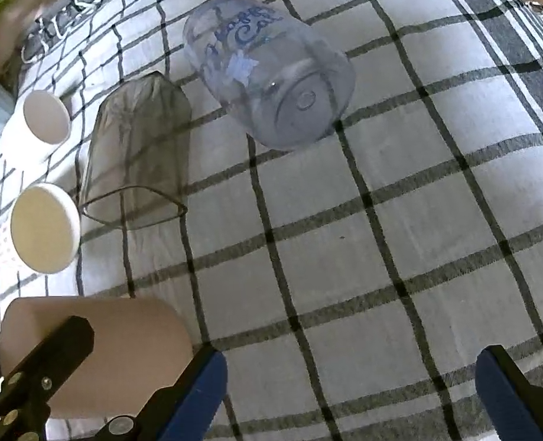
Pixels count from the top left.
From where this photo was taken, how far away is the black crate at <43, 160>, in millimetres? Black crate not found.
Roughly how far is the pink cup at <109, 337> from the surface at <101, 253> in the actual scene, in millimetres? Approx. 124 millimetres.
